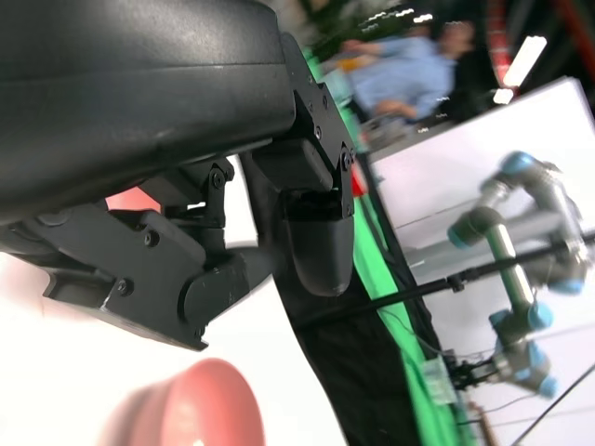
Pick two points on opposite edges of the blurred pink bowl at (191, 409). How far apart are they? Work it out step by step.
Physical size ≈ 10.2 cm
Opposite edges: (123, 401), (257, 401)
Size in the image = 257 - 123 = 134 px
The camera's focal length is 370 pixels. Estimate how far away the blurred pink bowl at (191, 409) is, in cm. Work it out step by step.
Distance = focal length × physical size / size in the image = 370 × 10.2 / 134 = 28.2 cm
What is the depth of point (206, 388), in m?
0.300
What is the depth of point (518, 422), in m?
1.978
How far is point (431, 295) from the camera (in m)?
2.009
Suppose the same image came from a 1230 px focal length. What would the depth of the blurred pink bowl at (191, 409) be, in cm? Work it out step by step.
Distance = focal length × physical size / size in the image = 1230 × 10.2 / 134 = 93.6 cm
